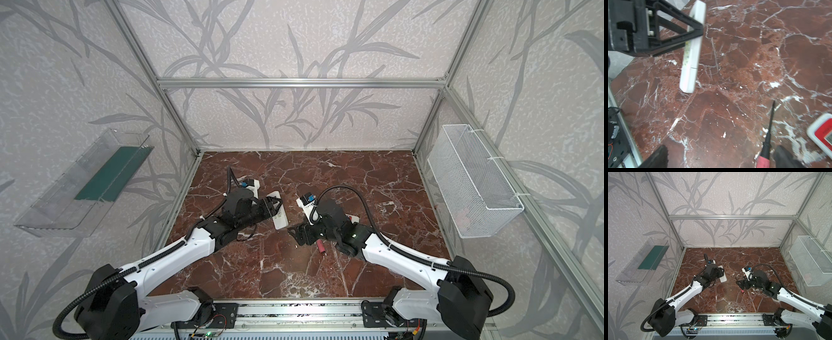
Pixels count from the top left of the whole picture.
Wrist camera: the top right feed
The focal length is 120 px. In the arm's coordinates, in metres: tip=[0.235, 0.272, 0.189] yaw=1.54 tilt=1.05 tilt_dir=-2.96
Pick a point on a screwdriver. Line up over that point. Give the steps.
Screwdriver: pixel (766, 144)
Where the gripper would land: (750, 156)
Error right in the image ~ 0.034 m
Error up in the image ~ 0.017 m
Image right, in the arm's axes = (cos(yaw), sin(yaw)) = (cos(1.54), sin(1.54)) = (0.031, 1.000)
Image up, in the arm's axes = (-sin(yaw), cos(yaw)) = (-1.000, 0.031)
Move = error right * image right + error up * image up = 0.034 * (0.031, 1.000) + 0.017 * (-1.000, 0.031) = (-0.016, 0.035) m
Target = tip + move = (0.235, 0.272) + (-0.016, 0.035) = (0.219, 0.307) m
Distance to move = sqrt((-0.016)**2 + 0.035**2) = 0.038 m
Lined up to begin with (within 0.02 m)? 0.038 >= 0.02, so no
